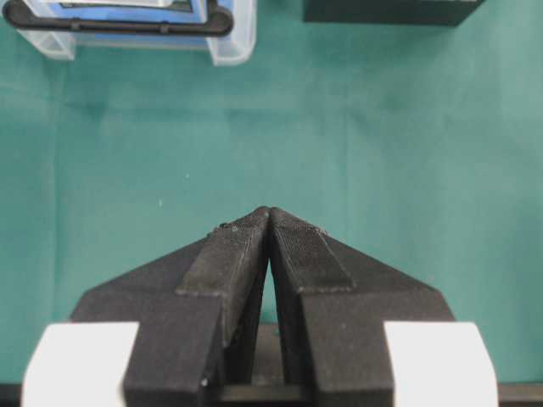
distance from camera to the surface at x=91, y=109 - 47cm.
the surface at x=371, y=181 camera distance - 47cm.
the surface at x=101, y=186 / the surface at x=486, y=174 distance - 34cm.
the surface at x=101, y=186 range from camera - 46cm.
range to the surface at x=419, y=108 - 48cm.
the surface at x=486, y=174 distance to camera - 48cm.
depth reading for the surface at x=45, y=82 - 47cm.
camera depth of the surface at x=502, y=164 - 48cm.
